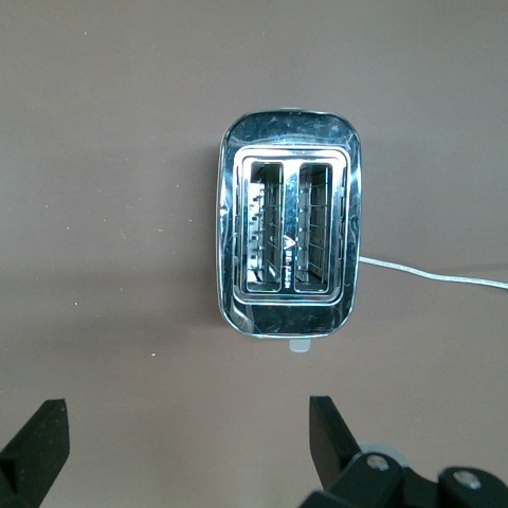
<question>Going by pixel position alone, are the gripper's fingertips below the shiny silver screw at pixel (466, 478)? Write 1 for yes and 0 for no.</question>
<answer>0</answer>
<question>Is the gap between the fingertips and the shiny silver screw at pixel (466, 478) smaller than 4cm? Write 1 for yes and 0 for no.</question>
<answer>0</answer>
